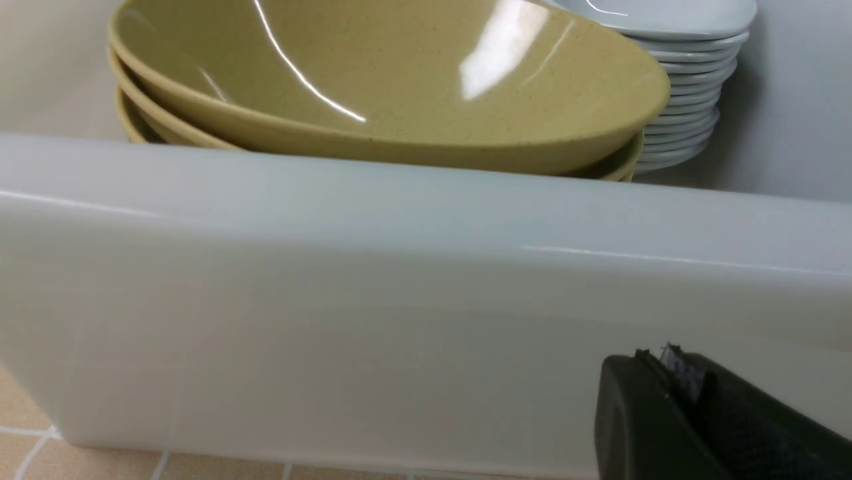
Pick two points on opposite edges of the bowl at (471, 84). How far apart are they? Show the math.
Physical size ≈ 18.9 cm
Edge pixels: (123, 61), (668, 95)
Size in the image = √((668 − 123)² + (95 − 61)²) = 546 px
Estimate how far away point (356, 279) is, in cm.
12.5
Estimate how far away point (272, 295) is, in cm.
13.0
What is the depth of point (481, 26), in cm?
33.7
